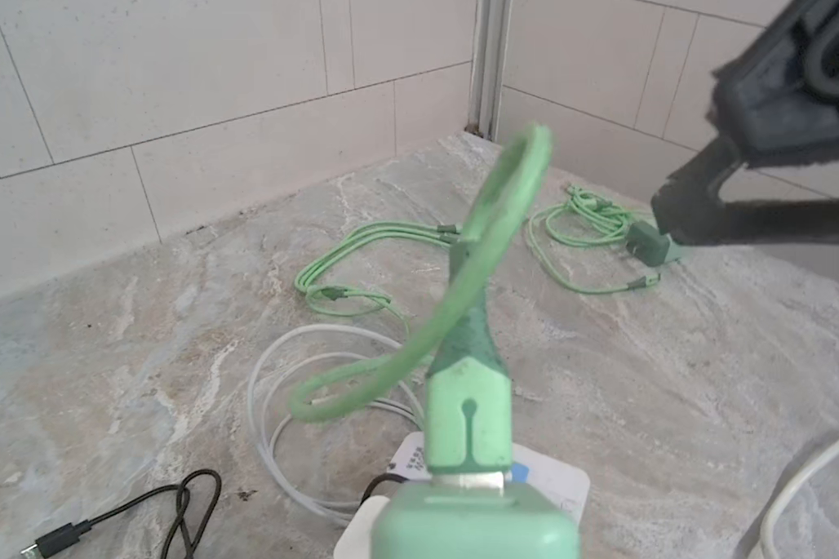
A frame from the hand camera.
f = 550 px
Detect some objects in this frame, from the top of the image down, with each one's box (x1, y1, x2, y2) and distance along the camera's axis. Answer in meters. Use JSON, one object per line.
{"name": "green USB cable", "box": [526, 184, 660, 295], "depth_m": 0.557}
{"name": "green USB cable", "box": [295, 221, 459, 335], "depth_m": 0.455}
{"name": "white power cord", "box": [245, 324, 423, 526], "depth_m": 0.308}

